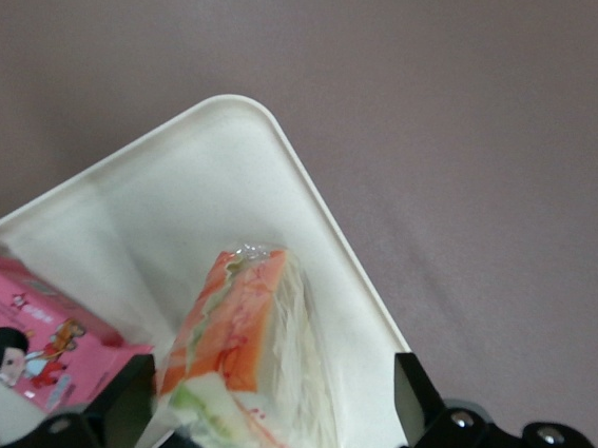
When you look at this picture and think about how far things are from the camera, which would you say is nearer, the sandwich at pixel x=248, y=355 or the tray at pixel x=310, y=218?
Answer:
the sandwich
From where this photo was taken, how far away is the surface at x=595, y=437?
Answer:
24.6 centimetres
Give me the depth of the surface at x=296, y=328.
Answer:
20.7 centimetres
